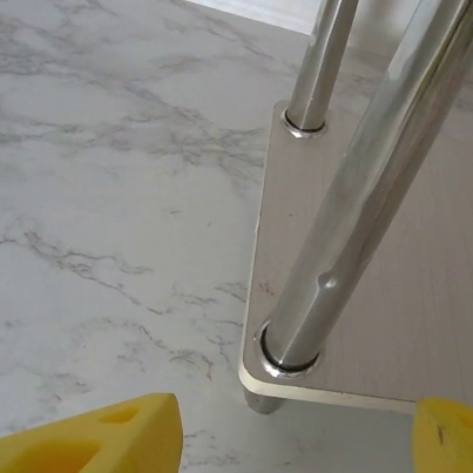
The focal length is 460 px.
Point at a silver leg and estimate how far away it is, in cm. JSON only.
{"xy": [438, 49], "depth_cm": 8.4}
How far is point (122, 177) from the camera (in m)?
0.323
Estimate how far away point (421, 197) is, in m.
0.286
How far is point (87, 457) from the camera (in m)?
0.071
